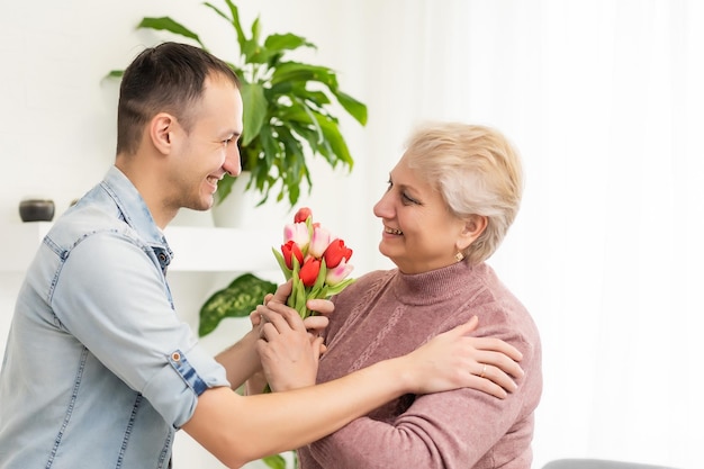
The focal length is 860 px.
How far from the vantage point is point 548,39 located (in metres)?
3.18

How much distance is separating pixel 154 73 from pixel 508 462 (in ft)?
3.38

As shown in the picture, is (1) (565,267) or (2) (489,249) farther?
(1) (565,267)

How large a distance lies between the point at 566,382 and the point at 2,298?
198cm

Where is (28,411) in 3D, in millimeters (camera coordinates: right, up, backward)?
(-541, -295, -1438)

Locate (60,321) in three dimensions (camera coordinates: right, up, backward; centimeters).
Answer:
(-48, -14, -142)

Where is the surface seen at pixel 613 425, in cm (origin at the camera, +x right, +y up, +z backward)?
(87, -63, -286)

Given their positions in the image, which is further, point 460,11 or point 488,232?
point 460,11

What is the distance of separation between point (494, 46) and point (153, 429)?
234 cm

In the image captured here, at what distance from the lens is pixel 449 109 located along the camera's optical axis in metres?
3.58

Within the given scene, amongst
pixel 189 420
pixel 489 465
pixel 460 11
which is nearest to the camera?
pixel 189 420

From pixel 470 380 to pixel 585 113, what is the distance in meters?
1.72

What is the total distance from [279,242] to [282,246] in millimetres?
1653

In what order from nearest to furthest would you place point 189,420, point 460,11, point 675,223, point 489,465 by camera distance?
point 189,420
point 489,465
point 675,223
point 460,11

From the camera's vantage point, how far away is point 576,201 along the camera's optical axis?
9.97 ft

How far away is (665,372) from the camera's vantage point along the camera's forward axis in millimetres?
2742

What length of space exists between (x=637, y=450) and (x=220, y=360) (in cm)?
159

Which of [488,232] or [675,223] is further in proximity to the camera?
[675,223]

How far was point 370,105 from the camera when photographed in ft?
13.3

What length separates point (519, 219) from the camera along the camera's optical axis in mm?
3229

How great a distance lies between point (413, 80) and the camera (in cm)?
381

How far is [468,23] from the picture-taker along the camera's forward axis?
3.50m

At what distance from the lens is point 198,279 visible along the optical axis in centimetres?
356
